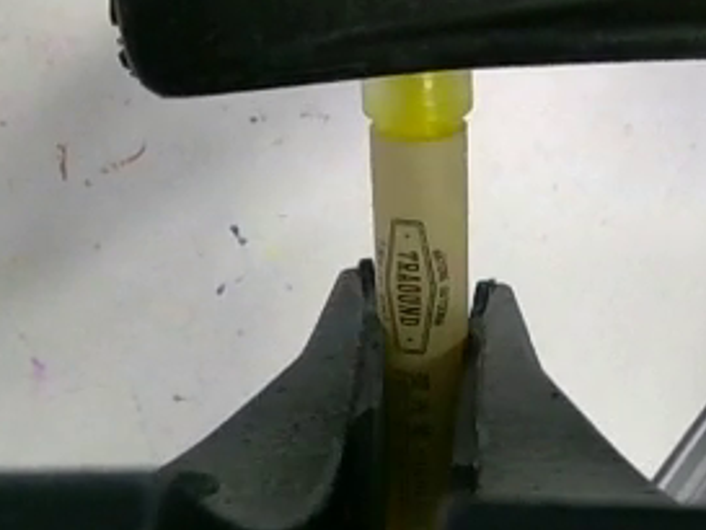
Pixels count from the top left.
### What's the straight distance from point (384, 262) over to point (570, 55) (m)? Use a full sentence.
The actual distance between point (384, 262) and point (570, 55) is close to 0.032 meters.

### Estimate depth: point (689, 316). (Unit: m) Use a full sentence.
Point (689, 316) lies at roughly 0.407 meters from the camera.

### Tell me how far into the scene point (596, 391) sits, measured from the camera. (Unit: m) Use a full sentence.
In this image, the depth of point (596, 391) is roughly 0.376 meters.

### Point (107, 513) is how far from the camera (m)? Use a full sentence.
Measured from the camera, point (107, 513) is 0.036 meters away.

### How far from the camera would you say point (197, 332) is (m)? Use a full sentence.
From the lens, point (197, 332) is about 0.287 meters away.

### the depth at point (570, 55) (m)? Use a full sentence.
Looking through the camera, point (570, 55) is about 0.095 meters away.

